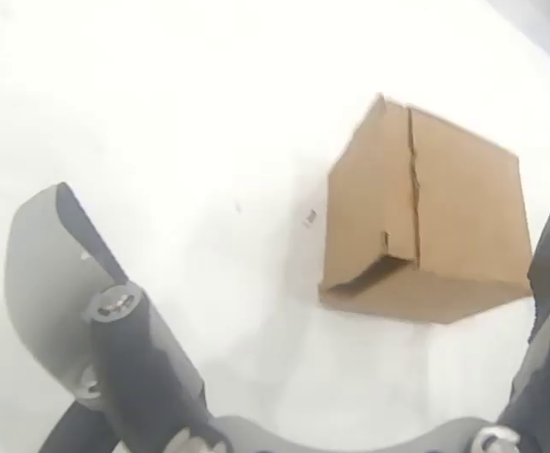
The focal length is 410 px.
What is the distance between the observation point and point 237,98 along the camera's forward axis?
0.817ft

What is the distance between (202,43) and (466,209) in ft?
0.600

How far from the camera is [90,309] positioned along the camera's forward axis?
0.259 feet

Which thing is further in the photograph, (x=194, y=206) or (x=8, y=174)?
(x=194, y=206)

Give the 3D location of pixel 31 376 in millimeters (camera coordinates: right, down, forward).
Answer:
(-88, 55, 170)

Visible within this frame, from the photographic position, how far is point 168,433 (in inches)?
2.68

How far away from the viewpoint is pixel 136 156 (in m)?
0.213

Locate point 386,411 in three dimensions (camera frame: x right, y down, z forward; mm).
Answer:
(59, 99, 221)

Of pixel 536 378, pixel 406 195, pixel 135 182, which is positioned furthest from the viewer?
pixel 135 182

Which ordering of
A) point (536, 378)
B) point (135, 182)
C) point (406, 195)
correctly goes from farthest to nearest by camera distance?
point (135, 182)
point (406, 195)
point (536, 378)

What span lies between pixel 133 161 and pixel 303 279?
10.4 centimetres

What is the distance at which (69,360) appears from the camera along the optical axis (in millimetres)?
82

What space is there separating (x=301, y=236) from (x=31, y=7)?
0.592 ft

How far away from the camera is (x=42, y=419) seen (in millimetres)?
167

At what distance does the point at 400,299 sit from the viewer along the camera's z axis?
0.207 m

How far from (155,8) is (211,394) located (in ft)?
0.699

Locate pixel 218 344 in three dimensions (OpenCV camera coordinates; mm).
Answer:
(-25, 53, 200)

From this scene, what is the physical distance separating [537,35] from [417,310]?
8.806 ft

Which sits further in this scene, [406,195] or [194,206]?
[194,206]

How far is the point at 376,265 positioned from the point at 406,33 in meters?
0.270

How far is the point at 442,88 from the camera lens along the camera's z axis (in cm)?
34.4

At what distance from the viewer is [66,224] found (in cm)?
8.9

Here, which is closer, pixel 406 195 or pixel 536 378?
pixel 536 378
